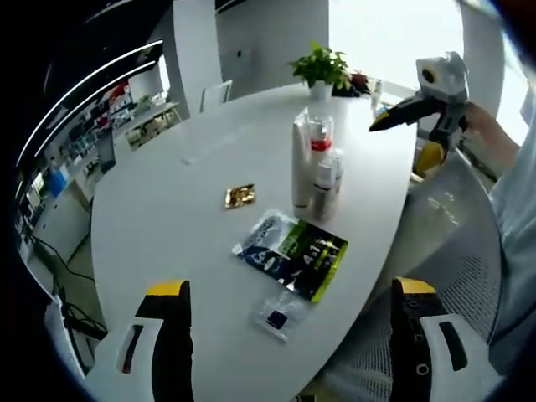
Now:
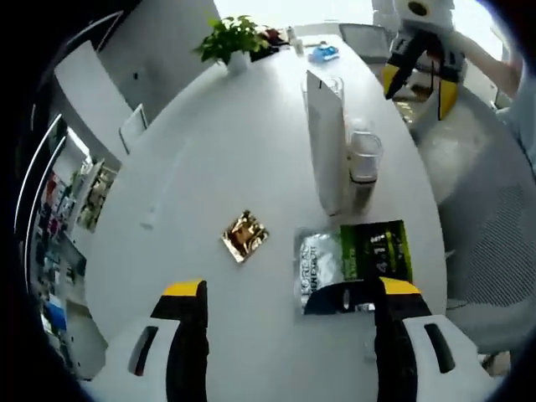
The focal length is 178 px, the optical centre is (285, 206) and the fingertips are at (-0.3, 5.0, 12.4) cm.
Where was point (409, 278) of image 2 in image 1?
[323, 282]
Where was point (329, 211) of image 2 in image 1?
[293, 202]
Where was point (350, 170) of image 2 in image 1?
[313, 175]
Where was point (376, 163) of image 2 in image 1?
[332, 174]
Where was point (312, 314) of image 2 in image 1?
[242, 259]
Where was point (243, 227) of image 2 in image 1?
[243, 192]
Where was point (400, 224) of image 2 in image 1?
[344, 243]
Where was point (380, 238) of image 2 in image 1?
[321, 242]
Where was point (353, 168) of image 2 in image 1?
[315, 174]
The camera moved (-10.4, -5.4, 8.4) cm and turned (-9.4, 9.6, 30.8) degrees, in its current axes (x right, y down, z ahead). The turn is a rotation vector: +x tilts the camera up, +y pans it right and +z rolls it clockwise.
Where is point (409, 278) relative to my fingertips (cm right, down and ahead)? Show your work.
Same point in image 1: (323, 282)
Lens distortion: too large to triangulate
Depth ≈ 17.4 cm
Right of the camera ≈ 15.9 cm
Down from the camera ≈ 9.3 cm
From the fingertips = (right, down, depth) − fingertips = (15.9, 9.3, 17.4) − (-0.3, 5.0, 12.4) = (16.2, 4.3, 5.0) cm
Would the fingertips close on that exact spot? no
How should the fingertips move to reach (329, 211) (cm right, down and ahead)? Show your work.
Same point in image 1: (293, 202)
Lens distortion: small
Corrected for the turn = (293, 202) rotated by (9.4, -9.6, -30.8) degrees = (253, 178)
Shift in x = 253 − 329 = -76 px
Pixels from centre = 253 − 285 = -32 px
Depth = (focal length × move right − pixels from centre × move ahead) ÷ shift = (178 × (-10.4) − (-32) × 8.4) ÷ (-76) = (-1851.2 − (-268.8)) ÷ (-76) = -1582.4 ÷ (-76) = 20.8 cm
Right of the camera ≈ 5.3 cm
Down from the camera ≈ 0.6 cm
From the fingertips = (right, down, depth) − fingertips = (5.3, 0.6, 20.8) − (-0.3, 5.0, 12.4) = (5.6, -4.4, 8.4) cm
Would the fingertips close on that exact spot? no
